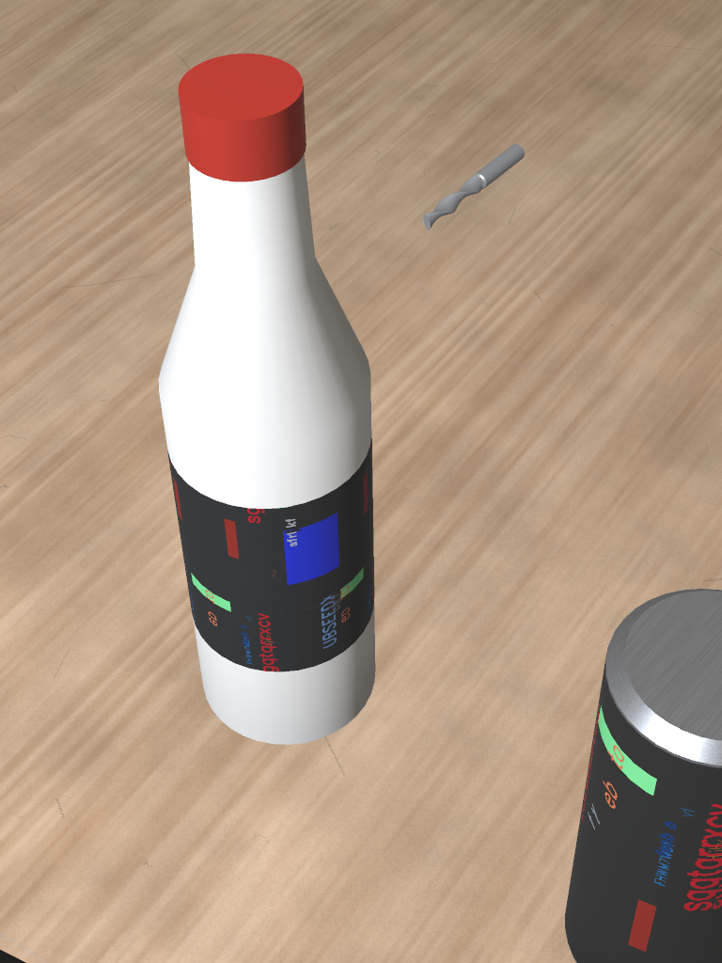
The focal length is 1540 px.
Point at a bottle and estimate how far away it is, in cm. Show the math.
Location: (268, 422)
Edges: (161, 401), (370, 396)
Apparent span = √((370 - 161)² + (401 - 396)²) = 209 px
True span ≈ 5.8 cm
Depth = focal length × true span / apparent span = 1540 × 5.8 / 209 = 42.7 cm
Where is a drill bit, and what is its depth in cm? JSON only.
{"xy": [476, 183], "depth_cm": 72.5}
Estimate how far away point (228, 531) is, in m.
0.441
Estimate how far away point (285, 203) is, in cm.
37.9
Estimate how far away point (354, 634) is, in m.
0.489
